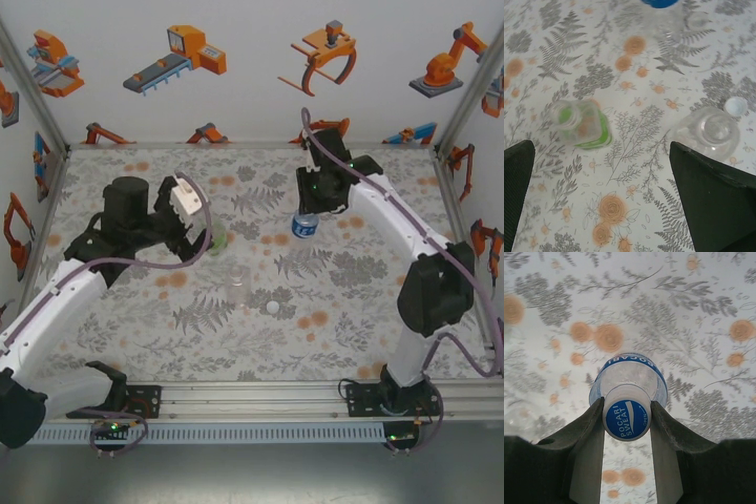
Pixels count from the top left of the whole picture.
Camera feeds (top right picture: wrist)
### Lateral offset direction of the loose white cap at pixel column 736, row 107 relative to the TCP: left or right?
right

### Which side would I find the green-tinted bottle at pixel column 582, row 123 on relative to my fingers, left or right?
left

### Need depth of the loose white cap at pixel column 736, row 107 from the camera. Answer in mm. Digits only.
337

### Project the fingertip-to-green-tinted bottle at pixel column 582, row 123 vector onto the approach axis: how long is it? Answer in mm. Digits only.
81

